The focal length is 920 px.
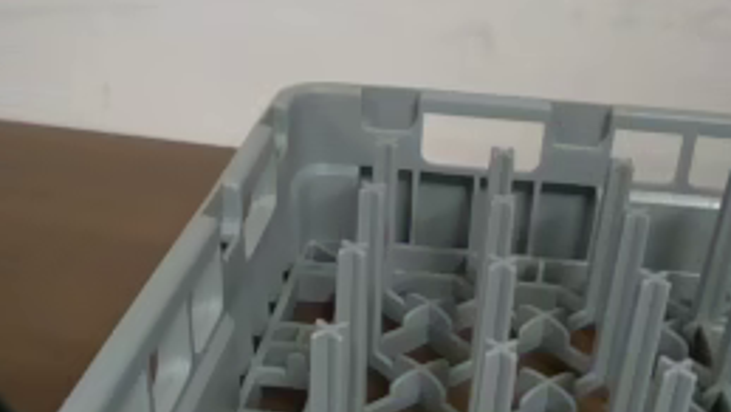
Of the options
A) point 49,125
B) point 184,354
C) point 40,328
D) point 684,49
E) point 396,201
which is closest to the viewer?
point 184,354

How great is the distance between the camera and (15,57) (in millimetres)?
678

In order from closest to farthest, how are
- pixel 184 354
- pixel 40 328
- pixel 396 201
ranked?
1. pixel 184 354
2. pixel 40 328
3. pixel 396 201

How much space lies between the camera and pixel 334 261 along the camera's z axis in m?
0.479

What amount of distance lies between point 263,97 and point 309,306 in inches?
9.09

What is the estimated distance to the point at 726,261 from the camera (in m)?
0.448

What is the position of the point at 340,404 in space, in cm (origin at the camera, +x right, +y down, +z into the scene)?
(-0.8, 6.4, 29.2)

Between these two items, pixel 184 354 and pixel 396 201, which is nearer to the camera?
pixel 184 354

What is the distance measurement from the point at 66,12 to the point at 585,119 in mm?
383

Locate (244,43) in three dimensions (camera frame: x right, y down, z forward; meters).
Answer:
(-0.082, -0.110, 0.636)

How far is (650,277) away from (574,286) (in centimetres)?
15.7

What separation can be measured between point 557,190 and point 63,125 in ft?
1.283

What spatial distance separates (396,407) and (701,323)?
16.4 centimetres

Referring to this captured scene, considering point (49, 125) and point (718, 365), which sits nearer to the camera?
point (718, 365)

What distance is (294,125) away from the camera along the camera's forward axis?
0.461m

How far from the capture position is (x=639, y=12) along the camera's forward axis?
573 mm

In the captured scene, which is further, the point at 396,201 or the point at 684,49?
the point at 684,49

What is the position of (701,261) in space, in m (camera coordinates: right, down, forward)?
(0.175, 0.029, 0.472)

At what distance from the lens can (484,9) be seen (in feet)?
1.947

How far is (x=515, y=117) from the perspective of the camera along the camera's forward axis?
18.44 inches

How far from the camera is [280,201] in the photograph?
17.24 inches

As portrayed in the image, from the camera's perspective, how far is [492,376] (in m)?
0.278

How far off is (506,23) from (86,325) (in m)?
0.321
